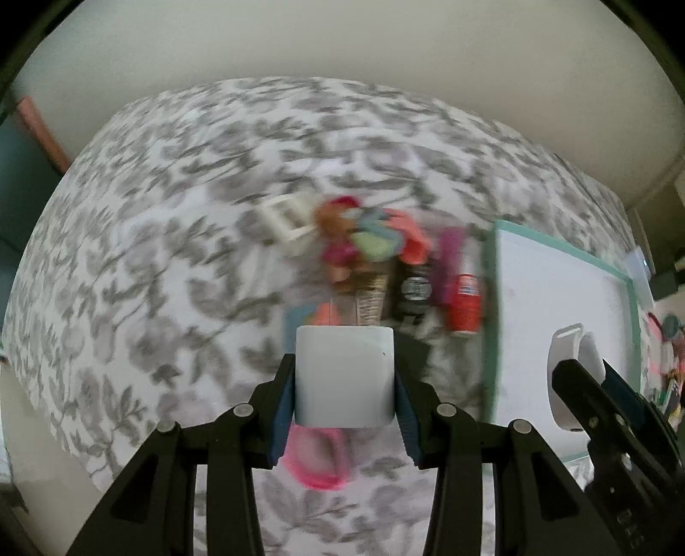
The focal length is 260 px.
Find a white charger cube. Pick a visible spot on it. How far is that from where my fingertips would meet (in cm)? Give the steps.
Where the fingertips would meet: pixel (341, 362), depth ≈ 13.1 cm
White charger cube: pixel (343, 365), depth ≈ 10.0 cm
Forward = object depth − fingertip depth = 10.0 − 13.1 = -3.1 cm
Right of the fingertips ≈ 0.1 cm
Down from the fingertips ≈ -0.7 cm
Total distance = √(forward² + right² + down²) = √((-3.1)² + 0.1² + (-0.7)²) = 3.2 cm
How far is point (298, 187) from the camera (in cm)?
25.3
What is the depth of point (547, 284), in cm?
21.6
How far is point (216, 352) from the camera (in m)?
0.198
